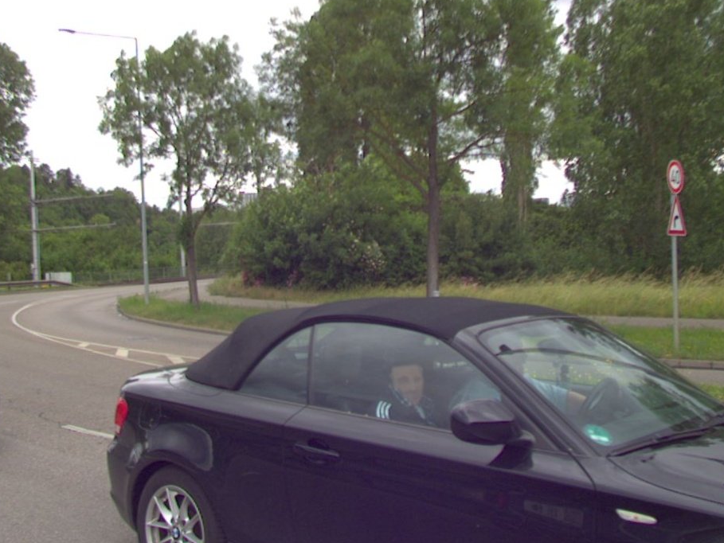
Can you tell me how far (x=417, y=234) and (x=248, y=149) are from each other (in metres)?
11.4

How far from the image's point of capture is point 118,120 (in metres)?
24.7

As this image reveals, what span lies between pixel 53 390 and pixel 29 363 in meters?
4.14

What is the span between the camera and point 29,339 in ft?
70.3

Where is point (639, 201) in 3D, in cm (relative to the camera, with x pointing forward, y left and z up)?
(4108, -1383, 341)

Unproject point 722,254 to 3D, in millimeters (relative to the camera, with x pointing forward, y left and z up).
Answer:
(37703, -16343, 751)

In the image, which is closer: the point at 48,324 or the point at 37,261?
the point at 48,324

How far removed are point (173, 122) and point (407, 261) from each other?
42.0 ft

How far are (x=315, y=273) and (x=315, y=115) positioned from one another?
16.0 meters

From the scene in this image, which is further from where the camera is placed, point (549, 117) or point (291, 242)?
point (291, 242)

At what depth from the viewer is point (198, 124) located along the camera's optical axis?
24.4m

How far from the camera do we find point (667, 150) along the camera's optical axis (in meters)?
39.5

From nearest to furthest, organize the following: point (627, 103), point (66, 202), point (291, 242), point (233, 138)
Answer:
point (233, 138)
point (291, 242)
point (627, 103)
point (66, 202)

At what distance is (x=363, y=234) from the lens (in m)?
34.4

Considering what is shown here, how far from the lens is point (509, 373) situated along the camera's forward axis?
392 cm

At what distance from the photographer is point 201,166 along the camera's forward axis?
82.4ft

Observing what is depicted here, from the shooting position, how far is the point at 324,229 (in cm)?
3350

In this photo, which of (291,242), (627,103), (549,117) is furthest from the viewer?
(627,103)

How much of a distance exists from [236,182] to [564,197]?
23491mm

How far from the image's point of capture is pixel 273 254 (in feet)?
115

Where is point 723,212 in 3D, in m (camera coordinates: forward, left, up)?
(39.27, -17.09, 2.73)

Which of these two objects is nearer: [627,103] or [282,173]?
[282,173]

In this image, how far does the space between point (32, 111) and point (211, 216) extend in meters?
54.8
